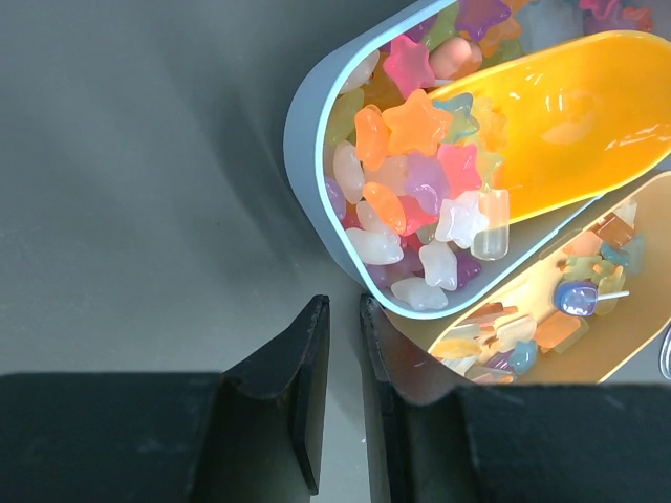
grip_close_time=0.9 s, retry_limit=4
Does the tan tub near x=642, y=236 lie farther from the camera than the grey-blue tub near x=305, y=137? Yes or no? yes
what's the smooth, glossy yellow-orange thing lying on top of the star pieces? It's a scoop.
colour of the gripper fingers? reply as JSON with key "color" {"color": "black"}
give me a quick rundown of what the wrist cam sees Two open containers sit on a grey surface, both holding small colourful pieces, many of them star-shaped in the upper one. A scoop rests in the upper container. Dark gripper jaws come in from the bottom of the frame.
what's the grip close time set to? The grip close time is 0.9 s.
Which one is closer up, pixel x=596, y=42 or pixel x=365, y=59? pixel x=365, y=59
